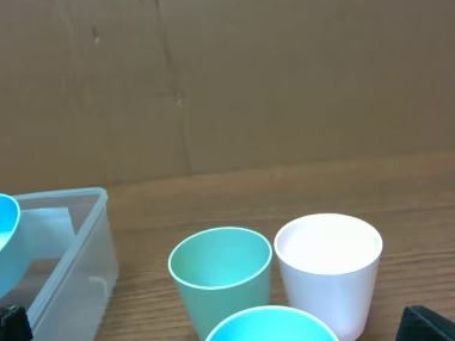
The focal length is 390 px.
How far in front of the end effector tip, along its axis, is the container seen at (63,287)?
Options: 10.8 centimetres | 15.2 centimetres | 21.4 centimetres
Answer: 15.2 centimetres
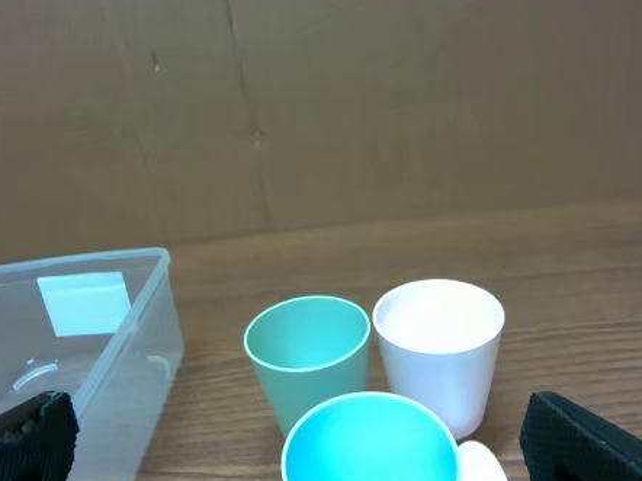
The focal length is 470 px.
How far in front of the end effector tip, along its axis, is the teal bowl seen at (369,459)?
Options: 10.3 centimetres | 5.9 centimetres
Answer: 10.3 centimetres
